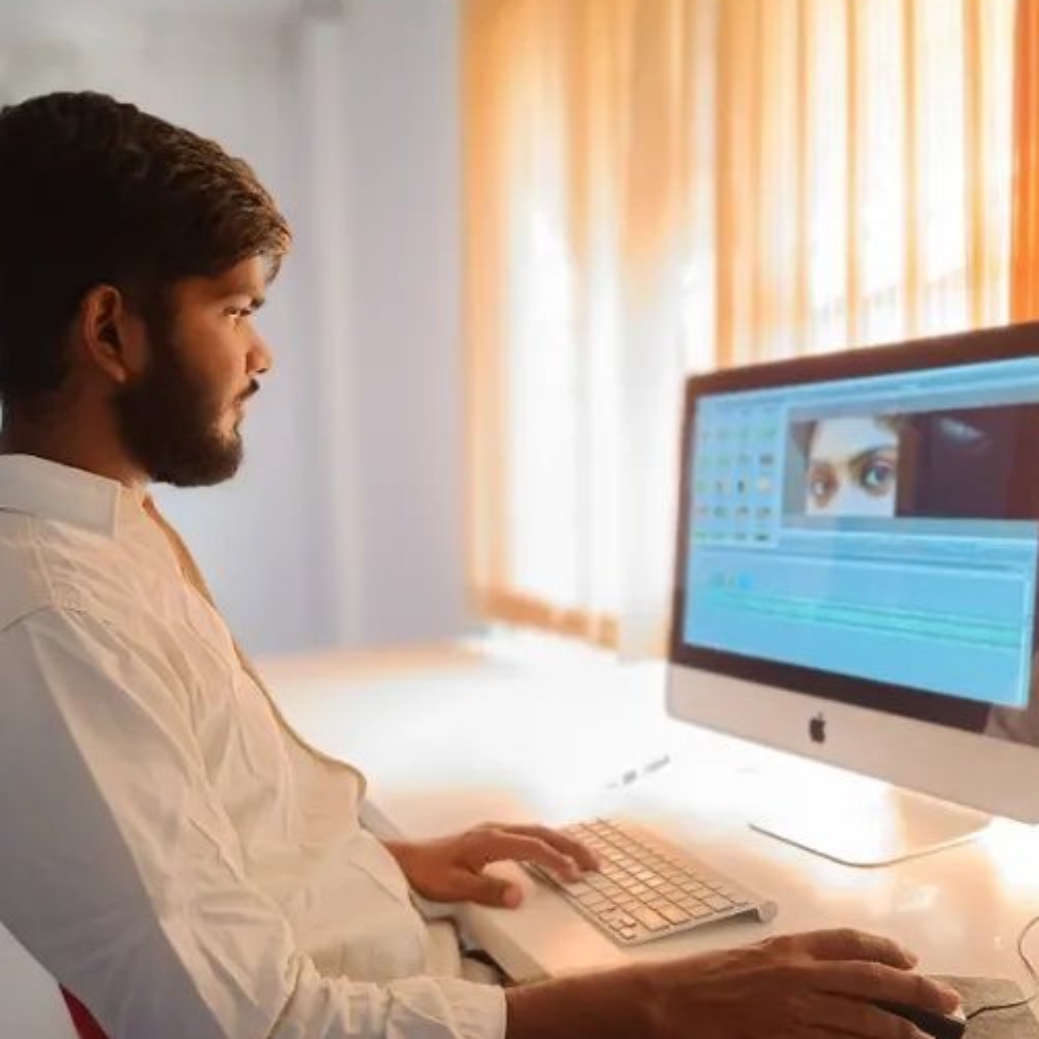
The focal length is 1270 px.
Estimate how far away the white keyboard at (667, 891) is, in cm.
103.0
